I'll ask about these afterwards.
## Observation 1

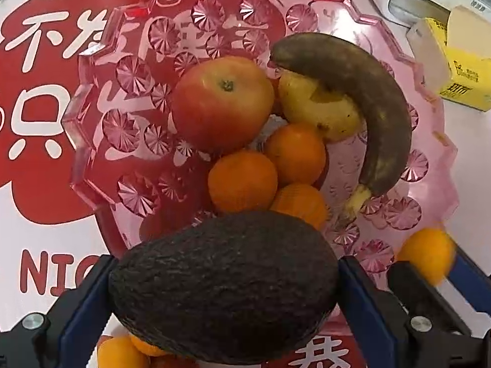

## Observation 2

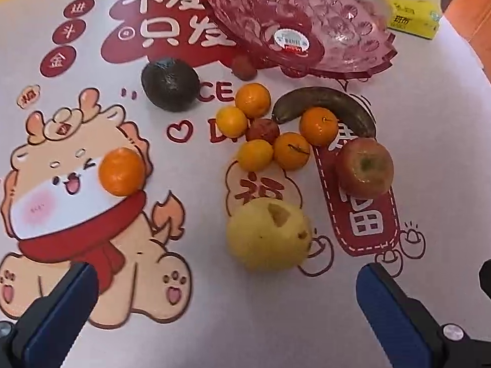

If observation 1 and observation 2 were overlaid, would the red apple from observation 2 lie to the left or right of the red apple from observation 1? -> right
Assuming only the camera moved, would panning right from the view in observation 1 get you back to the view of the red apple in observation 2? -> no
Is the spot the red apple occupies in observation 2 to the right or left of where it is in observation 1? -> right
